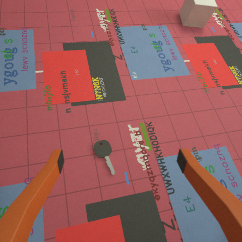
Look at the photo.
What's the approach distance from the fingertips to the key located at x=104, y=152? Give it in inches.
3.0 inches
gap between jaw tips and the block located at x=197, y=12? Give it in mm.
391 millimetres
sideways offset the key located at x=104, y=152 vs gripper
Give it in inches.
0.6 inches left
